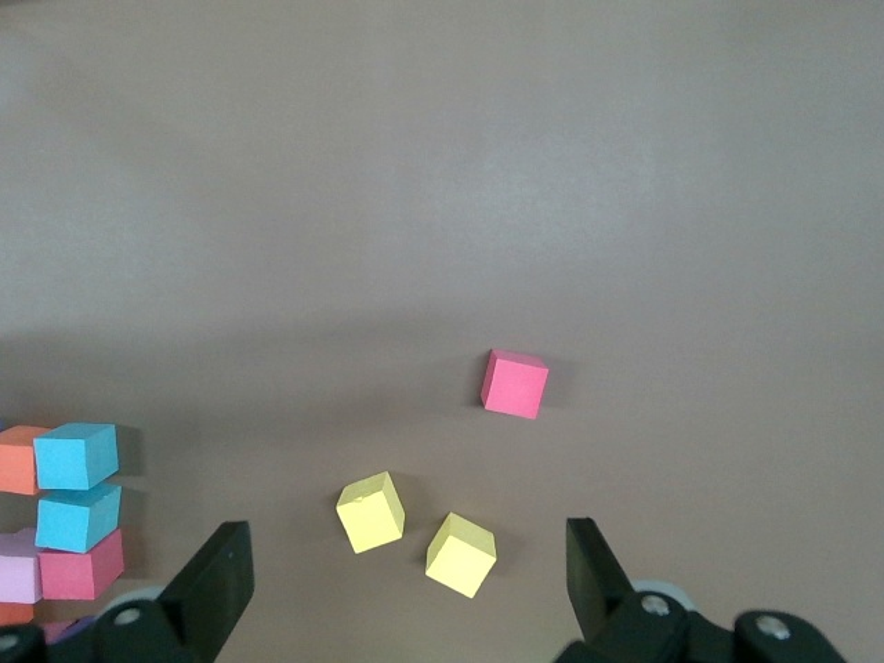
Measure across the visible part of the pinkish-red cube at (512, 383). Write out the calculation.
Physical size ~ 6.5 cm
Edge pixels: (485, 378), (543, 390)
Size in the image = sqrt((543 - 485)**2 + (390 - 378)**2) = 59 px
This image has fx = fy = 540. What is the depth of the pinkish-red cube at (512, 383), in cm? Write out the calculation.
Depth = focal length * physical size / size in the image = 540 * 6.5 / 59 = 59.5 cm
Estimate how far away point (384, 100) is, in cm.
60.3
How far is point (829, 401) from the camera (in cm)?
65.4
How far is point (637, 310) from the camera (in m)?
0.638
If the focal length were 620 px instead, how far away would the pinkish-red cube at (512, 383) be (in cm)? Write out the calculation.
Depth = focal length * physical size / size in the image = 620 * 6.5 / 59 = 68.3 cm
